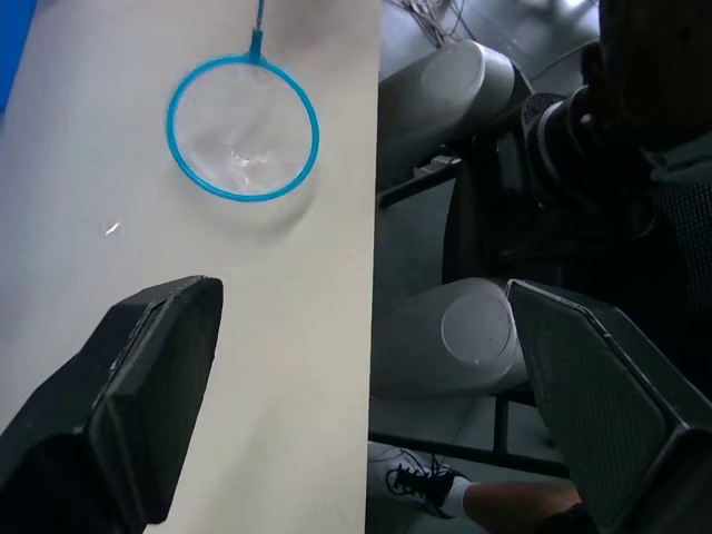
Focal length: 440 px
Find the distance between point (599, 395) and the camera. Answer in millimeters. 69
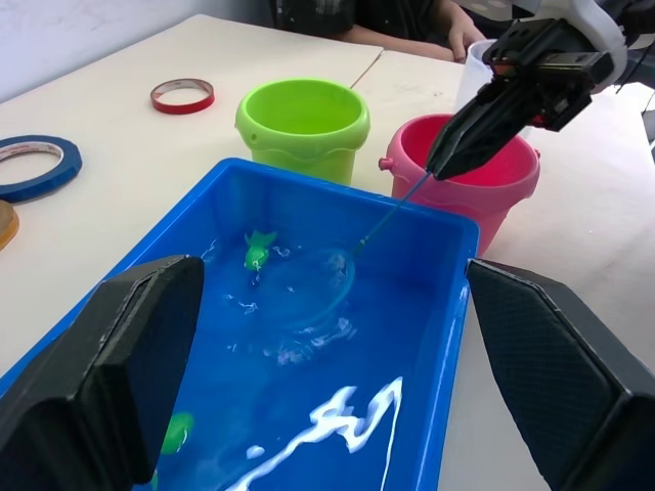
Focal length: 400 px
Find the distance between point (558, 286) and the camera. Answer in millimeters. 73
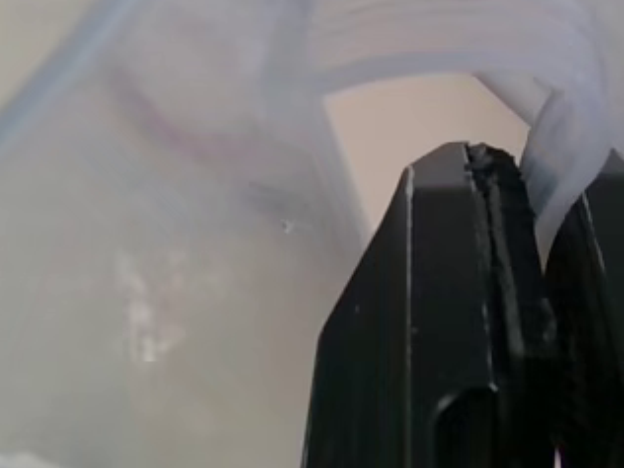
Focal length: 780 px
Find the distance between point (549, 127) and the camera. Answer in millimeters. 73
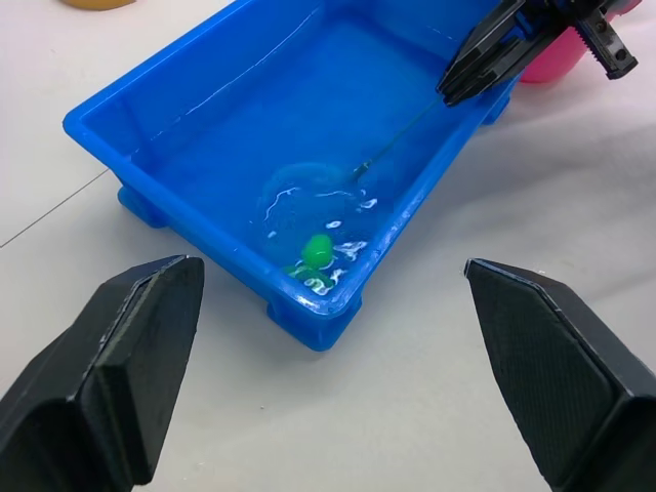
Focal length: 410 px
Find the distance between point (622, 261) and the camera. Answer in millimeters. 288
